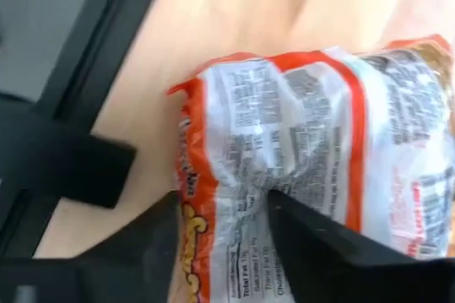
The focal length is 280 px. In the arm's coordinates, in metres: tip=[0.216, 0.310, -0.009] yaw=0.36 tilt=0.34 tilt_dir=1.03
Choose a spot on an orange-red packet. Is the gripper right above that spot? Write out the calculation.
Orange-red packet: at (304, 144)
Where the gripper would land: (228, 199)
Error right in the image ≈ 0.015 m
Error up in the image ≈ 0.024 m
Image right, in the arm's axes = (cos(yaw), sin(yaw)) = (cos(0.36), sin(0.36)) = (0.936, 0.352)
Image up, in the arm's axes = (-sin(yaw), cos(yaw)) = (-0.352, 0.936)
Move = error right · image right + error up · image up = 0.015 · (0.936, 0.352) + 0.024 · (-0.352, 0.936) = (0.006, 0.028) m
Goal = tip + move = (0.216, 0.310) + (0.006, 0.028) = (0.222, 0.338) m
Distance to move = √(0.006² + 0.028²) = 0.029 m
Lined up (within 0.02 m)? 0.029 ≥ 0.02, so no
